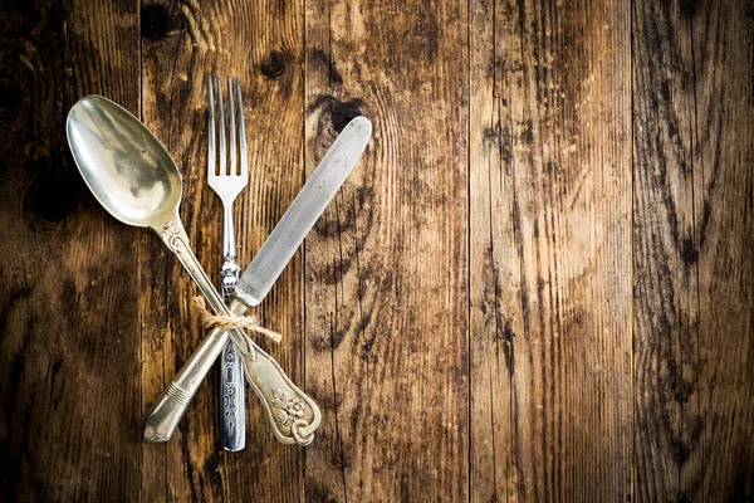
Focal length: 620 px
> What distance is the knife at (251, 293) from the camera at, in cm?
32.3 cm
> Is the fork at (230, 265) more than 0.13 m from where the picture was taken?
Yes
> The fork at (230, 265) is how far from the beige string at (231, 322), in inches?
1.3 in
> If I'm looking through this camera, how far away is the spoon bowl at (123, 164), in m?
0.330 m
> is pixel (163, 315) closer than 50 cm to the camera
Yes
